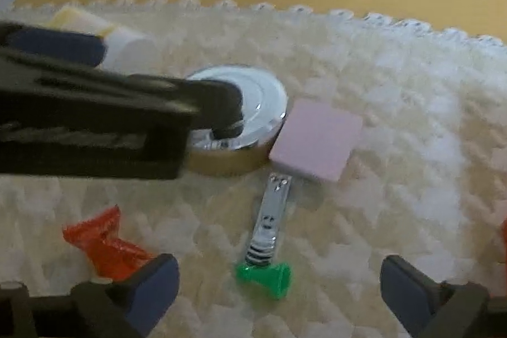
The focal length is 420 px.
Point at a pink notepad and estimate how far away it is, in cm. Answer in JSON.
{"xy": [314, 145], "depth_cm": 22.8}
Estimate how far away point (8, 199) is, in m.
0.222
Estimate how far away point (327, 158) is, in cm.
22.4
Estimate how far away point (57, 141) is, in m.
0.085
